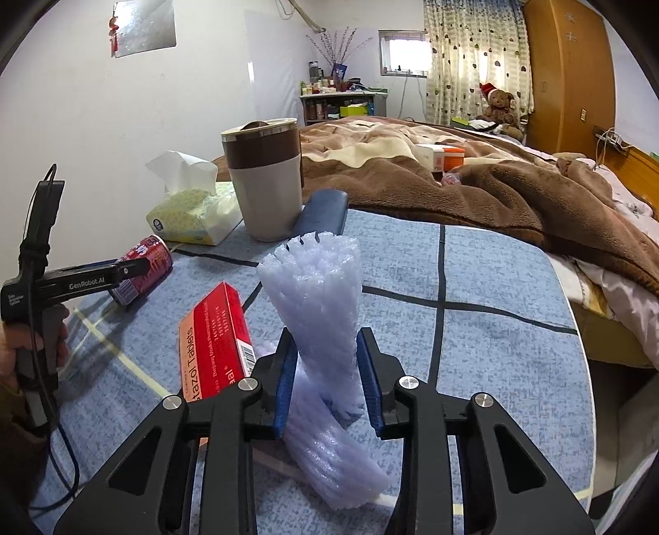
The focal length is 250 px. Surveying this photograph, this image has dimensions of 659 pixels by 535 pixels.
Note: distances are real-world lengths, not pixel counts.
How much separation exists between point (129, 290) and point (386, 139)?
0.697 m

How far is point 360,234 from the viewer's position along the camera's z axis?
284mm

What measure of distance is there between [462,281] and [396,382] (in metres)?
0.174

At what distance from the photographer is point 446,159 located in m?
0.560

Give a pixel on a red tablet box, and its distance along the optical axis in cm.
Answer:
(216, 337), 14.9 cm

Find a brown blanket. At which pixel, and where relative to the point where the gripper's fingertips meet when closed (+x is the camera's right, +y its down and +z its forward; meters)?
(473, 185), offset (0.347, -0.240, 0.358)

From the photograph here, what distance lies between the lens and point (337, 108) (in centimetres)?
197.3

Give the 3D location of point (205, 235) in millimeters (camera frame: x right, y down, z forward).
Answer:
(-142, -46, 283)

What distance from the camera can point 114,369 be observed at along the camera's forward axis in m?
0.159

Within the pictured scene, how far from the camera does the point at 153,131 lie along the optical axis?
92.4cm

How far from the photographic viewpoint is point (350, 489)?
0.084 metres

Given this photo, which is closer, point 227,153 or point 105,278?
point 105,278

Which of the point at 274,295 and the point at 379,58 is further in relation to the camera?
the point at 379,58

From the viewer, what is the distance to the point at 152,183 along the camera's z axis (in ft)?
3.394

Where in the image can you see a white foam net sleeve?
(317, 288)

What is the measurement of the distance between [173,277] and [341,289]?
0.247 meters

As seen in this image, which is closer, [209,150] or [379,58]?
[209,150]

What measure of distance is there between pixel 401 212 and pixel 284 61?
2062mm

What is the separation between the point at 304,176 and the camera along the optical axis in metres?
0.589

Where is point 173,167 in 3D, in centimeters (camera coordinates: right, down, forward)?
(-20.2, -14.3, 27.8)
